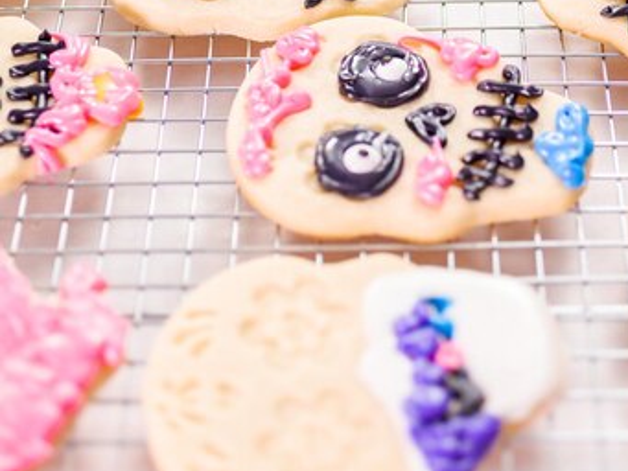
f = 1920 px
Please verify whether the lens is less than 23 centimetres from the decorated sugar cookie @ <339, 390>. (Y/N) -> N
What's the range from the camera to the black icing stitches @ <500, 135>? I need it in cm. No need to be exact. Answer in a sentence. -> Seen from the camera, the black icing stitches @ <500, 135> lies at a depth of 47 centimetres.
the camera and the point at <391, 409> less than 100 centimetres apart? (Y/N) -> Y
What depth does the camera see the pink flower icing @ <275, 98> at? I need it in cm. No need to be exact. Answer in a sentence. -> The distance from the camera to the pink flower icing @ <275, 98> is 48 centimetres.
